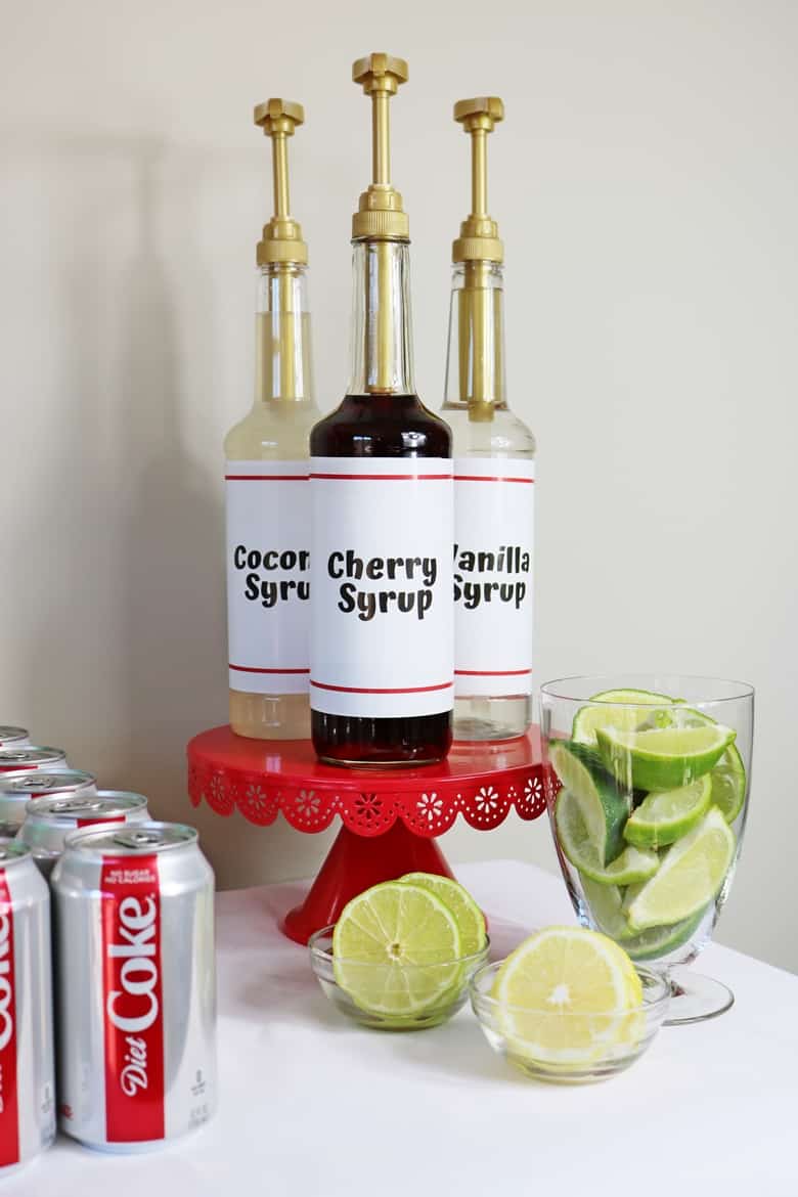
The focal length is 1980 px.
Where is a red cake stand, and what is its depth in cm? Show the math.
Pixel: (365, 805)
Edges: (195, 805), (544, 805)
Apparent span = 544 − 195 = 349 px
Physical span ≈ 17.2 cm
Distance = focal length × physical span ÷ apparent span = 1980 × 17.2 ÷ 349 = 97.6 cm
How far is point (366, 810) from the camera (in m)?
0.944
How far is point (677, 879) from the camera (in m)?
0.918
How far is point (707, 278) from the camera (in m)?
1.294
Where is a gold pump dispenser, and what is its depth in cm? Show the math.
Pixel: (479, 271)
Edges: (479, 96), (481, 422)
Apparent span = √((481 − 479)² + (422 − 96)²) = 326 px
Physical span ≈ 17.1 cm
Distance = focal length × physical span ÷ apparent span = 1980 × 17.1 ÷ 326 = 103.9 cm
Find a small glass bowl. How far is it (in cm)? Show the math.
Pixel: (606, 1027)
Edges: (484, 1029), (656, 1032)
Apparent span = √((656 − 484)² + (1032 − 1029)²) = 172 px
Physical span ≈ 7.4 cm
Distance = focal length × physical span ÷ apparent span = 1980 × 7.4 ÷ 172 = 85.2 cm
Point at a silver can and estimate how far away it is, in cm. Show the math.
Pixel: (135, 985)
Edges: (135, 1150), (138, 825)
Apparent span = √((138 − 135)² + (1150 − 825)²) = 325 px
Physical span ≈ 13.0 cm
Distance = focal length × physical span ÷ apparent span = 1980 × 13.0 ÷ 325 = 79.2 cm
